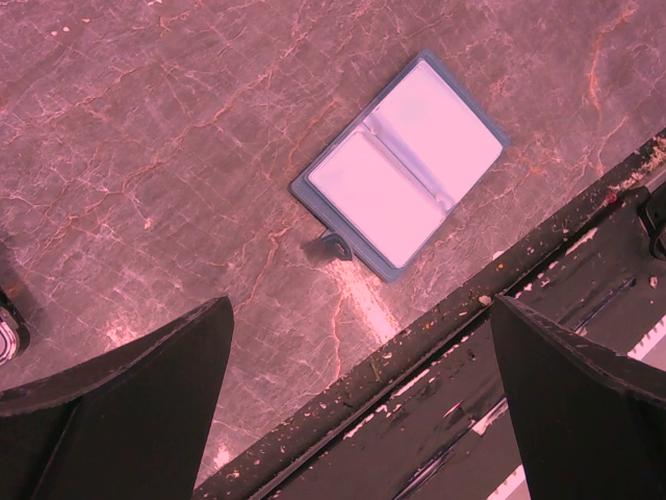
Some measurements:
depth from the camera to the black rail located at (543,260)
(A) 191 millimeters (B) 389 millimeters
(B)
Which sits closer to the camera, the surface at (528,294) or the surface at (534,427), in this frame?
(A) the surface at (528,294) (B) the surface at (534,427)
(B)
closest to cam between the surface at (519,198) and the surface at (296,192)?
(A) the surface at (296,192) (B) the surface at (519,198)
(A)
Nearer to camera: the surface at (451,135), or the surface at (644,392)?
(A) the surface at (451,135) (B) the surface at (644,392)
(B)
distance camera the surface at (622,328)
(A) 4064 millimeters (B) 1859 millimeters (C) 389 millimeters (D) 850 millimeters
(C)
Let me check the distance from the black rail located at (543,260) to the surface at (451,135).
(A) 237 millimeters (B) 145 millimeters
(B)
